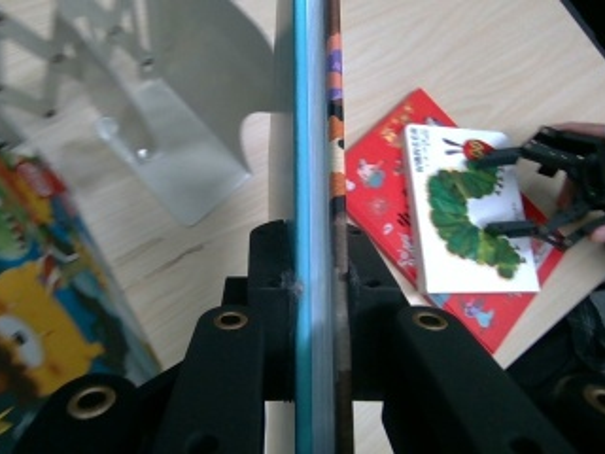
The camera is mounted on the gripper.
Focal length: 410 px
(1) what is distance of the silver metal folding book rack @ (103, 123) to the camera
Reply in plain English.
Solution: The silver metal folding book rack @ (103, 123) is at a depth of 37.4 cm.
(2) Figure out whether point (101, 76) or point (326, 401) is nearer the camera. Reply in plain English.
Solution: Comparing point (326, 401) and point (101, 76), the smaller distance from the camera belongs to point (326, 401).
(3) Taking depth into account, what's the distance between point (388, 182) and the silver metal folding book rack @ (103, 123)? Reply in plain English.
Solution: The distance from point (388, 182) to the silver metal folding book rack @ (103, 123) is 29.0 cm.
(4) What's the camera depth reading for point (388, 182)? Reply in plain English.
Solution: The depth of point (388, 182) is 43.5 cm.
